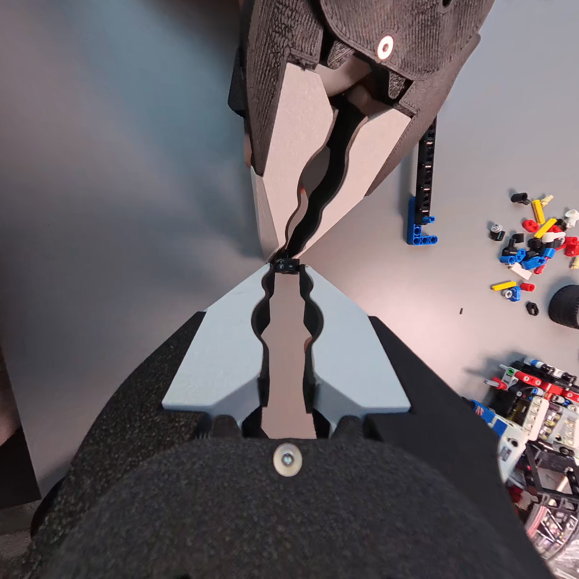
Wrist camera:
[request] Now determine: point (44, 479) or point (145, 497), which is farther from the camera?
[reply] point (44, 479)
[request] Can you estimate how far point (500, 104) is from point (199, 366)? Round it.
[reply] 0.29m
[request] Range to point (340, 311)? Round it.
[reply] 0.10m
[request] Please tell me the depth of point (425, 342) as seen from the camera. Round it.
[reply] 0.23m
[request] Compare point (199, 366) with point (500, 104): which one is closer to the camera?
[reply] point (199, 366)
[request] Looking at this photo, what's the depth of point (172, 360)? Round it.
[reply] 0.08m
